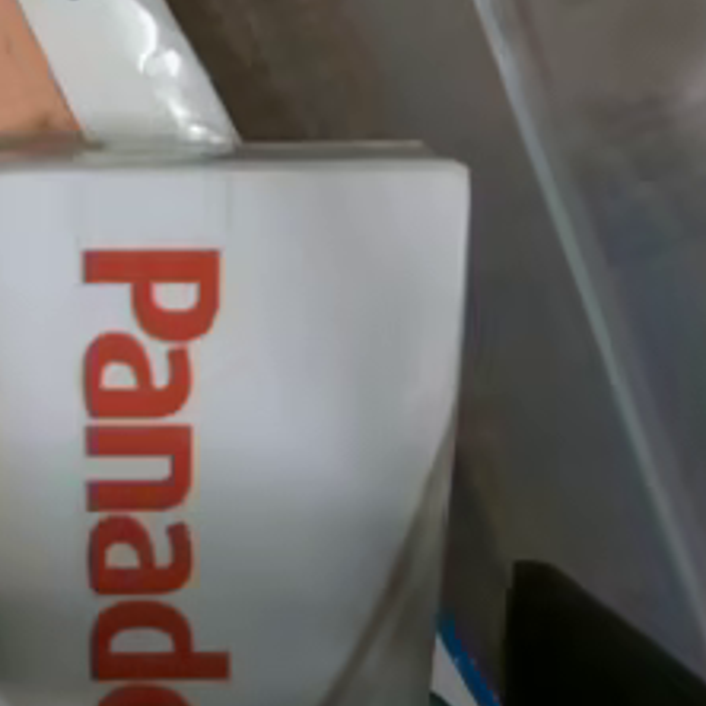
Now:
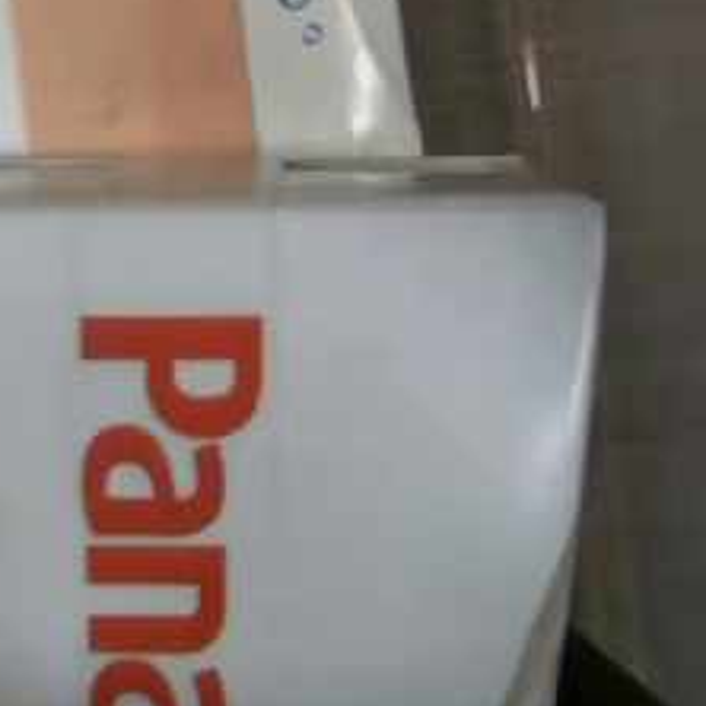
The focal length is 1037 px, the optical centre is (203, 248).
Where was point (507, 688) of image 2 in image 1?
moved
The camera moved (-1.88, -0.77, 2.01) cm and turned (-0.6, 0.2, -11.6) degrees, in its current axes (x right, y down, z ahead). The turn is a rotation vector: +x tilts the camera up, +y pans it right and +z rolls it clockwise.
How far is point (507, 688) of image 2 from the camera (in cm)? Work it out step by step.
In image 1: it moved, so can't triangulate
Depth ≈ 6.8 cm
